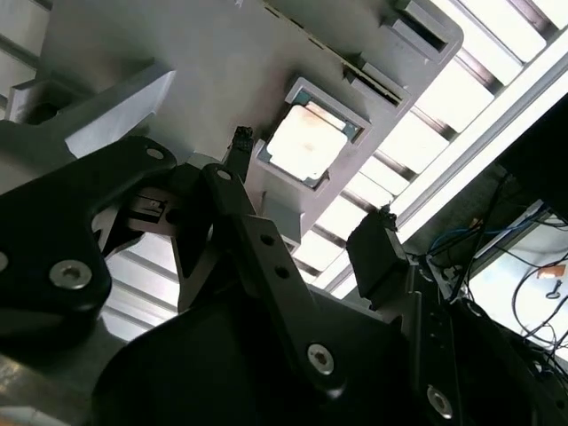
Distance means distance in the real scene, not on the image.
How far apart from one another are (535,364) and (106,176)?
6.664 feet

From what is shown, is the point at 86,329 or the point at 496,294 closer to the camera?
the point at 86,329

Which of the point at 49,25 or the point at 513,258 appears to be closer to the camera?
the point at 49,25

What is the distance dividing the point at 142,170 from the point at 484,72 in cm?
22.7

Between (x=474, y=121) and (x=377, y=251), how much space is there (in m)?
0.161

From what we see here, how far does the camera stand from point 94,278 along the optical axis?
6.2 cm

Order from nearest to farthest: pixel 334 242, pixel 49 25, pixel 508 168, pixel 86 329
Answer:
pixel 86 329 < pixel 49 25 < pixel 334 242 < pixel 508 168

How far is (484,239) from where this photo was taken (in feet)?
3.543

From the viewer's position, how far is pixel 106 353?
60 millimetres

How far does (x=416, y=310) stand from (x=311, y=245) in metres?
0.211

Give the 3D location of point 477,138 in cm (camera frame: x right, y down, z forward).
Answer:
(13.9, -5.2, 25.0)

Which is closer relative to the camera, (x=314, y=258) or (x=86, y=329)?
(x=86, y=329)

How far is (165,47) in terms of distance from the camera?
8.49 inches

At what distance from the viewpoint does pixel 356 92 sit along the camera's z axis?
0.742 feet

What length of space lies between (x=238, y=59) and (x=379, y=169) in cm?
12.7

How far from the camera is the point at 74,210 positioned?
7.3 centimetres

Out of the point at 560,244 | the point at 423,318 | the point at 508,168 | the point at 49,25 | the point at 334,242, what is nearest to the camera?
the point at 423,318

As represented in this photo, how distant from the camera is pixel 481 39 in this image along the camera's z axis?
0.214 meters

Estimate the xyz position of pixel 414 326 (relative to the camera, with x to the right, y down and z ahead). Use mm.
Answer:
(33, 28, 87)

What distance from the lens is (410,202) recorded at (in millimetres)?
278

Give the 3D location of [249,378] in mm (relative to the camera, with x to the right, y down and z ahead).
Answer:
(-6, 30, 62)

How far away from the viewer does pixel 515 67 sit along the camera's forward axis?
0.731 feet

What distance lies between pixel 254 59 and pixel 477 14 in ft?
0.445
